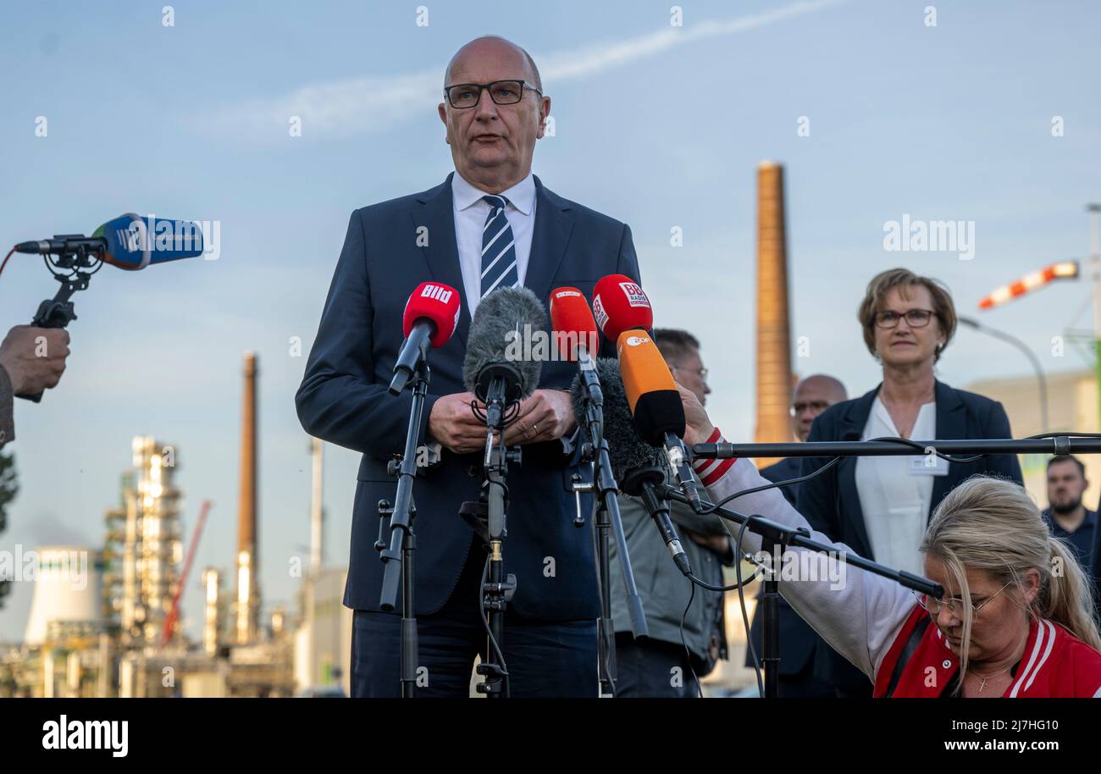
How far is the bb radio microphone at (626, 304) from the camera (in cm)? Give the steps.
Opposite edges: (613, 274), (613, 342)
Physical span across the line of sight ≈ 16.4 cm
Apparent span = 342 - 274 = 68 px
Focal length ≈ 1400 px
Distance from the camera = focal length · physical span / apparent span = 1400 · 16.4 / 68 = 337.6 cm
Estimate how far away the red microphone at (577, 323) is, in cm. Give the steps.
Opposite edges: (562, 287), (582, 358)
Physical span across the line of sight ≈ 17.7 cm
Apparent span = √((582 - 562)² + (358 - 287)²) = 74 px
Distance from the camera = focal length · physical span / apparent span = 1400 · 17.7 / 74 = 334.9 cm
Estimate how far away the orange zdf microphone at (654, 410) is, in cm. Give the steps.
Opposite edges: (646, 332), (695, 510)
Physical span across the line of sight ≈ 38.9 cm
Apparent span = √((695 - 646)² + (510 - 332)²) = 185 px
Distance from the camera = focal length · physical span / apparent span = 1400 · 38.9 / 185 = 294.4 cm
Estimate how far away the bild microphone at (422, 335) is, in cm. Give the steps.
Opposite edges: (422, 282), (401, 392)
Physical span across the line of sight ≈ 25.8 cm
Apparent span = √((422 - 401)² + (392 - 282)²) = 112 px
Distance from the camera = focal length · physical span / apparent span = 1400 · 25.8 / 112 = 322.5 cm
